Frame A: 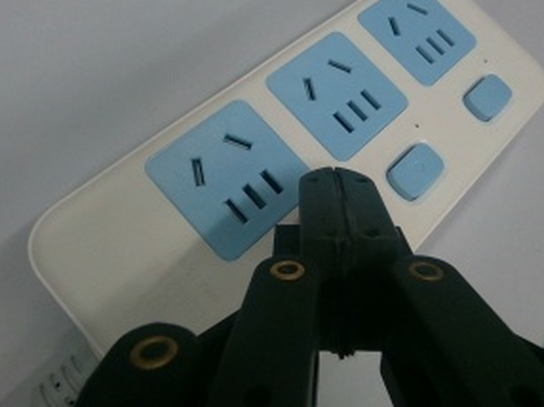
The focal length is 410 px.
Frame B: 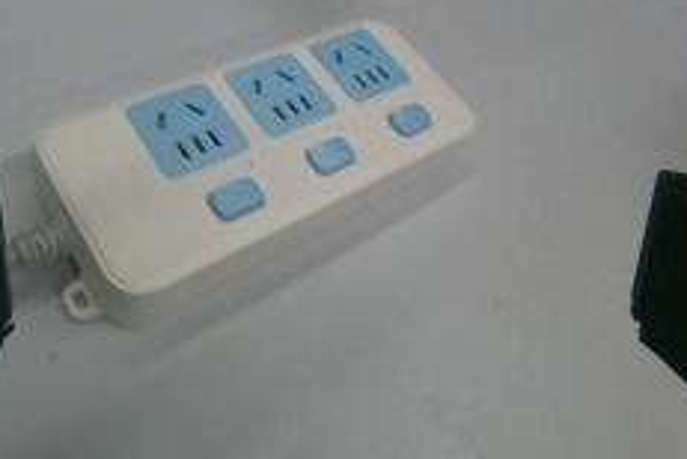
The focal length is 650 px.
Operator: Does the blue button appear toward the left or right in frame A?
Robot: right
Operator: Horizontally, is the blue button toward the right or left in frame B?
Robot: left
